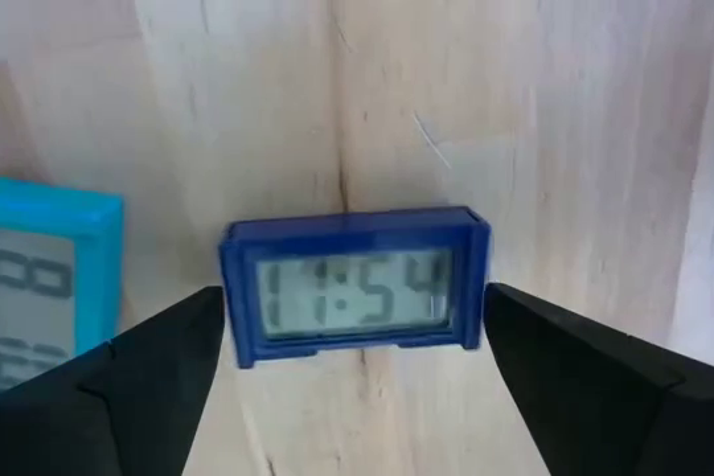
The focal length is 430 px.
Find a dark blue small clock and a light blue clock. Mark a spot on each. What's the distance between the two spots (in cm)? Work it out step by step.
Dark blue small clock: at (352, 304), depth ≈ 10.7 cm
Light blue clock: at (19, 280), depth ≈ 10.1 cm
Difference across the image ≈ 7.9 cm
Depth difference = 10.7 - 10.1 = 0.6 cm
Distance = √(difference across the image² + depth difference²) = √(7.9² + 0.6²) = 7.9 cm
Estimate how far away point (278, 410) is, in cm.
13.5
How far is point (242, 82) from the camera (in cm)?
10.2
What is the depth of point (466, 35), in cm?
10.1
